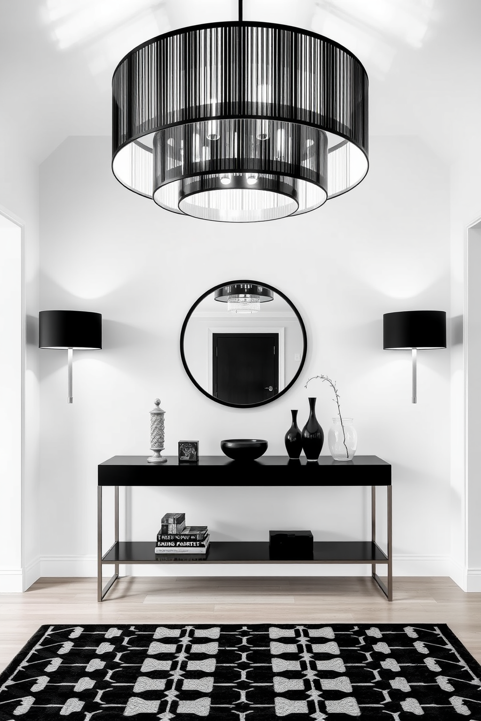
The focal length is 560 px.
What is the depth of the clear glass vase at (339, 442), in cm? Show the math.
Opposite edges: (342, 417), (342, 460)
Physical span ≈ 26.9 cm
Apparent span = 460 - 417 = 43 px
Distance from the camera = focal length · physical span / apparent span = 560 · 26.9 / 43 = 350.3 cm
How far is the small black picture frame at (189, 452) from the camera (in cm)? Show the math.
Opposite edges: (188, 440), (188, 463)
Physical span ≈ 14.0 cm
Apparent span = 463 - 440 = 23 px
Distance from the camera = focal length · physical span / apparent span = 560 · 14.0 / 23 = 340.9 cm
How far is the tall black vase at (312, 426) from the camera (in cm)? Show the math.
Opposite edges: (312, 397), (312, 460)
Physical span ≈ 39.9 cm
Apparent span = 460 - 397 = 63 px
Distance from the camera = focal length · physical span / apparent span = 560 · 39.9 / 63 = 354.7 cm
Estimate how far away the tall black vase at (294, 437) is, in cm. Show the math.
Opposite edges: (291, 410), (296, 459)
Physical span ≈ 31.6 cm
Apparent span = √((296 - 291)² + (459 - 410)²) = 49 px
Distance from the camera = focal length · physical span / apparent span = 560 · 31.6 / 49 = 361.1 cm
